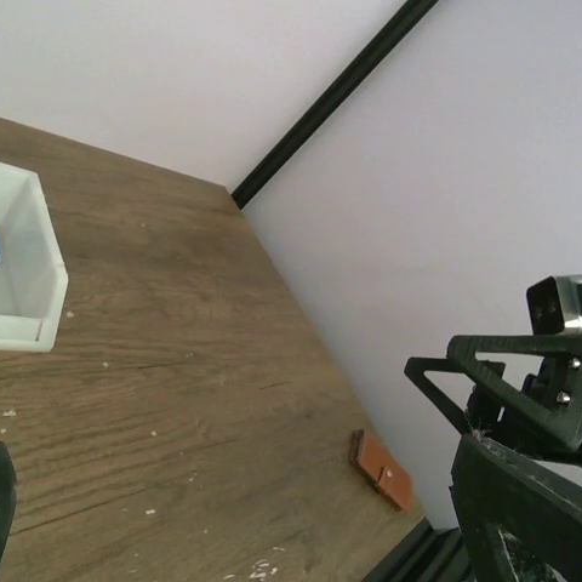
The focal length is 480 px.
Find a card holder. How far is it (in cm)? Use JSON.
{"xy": [378, 469], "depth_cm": 68.4}
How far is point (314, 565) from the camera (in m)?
0.503
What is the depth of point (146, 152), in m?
0.830
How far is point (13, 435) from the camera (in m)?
0.381
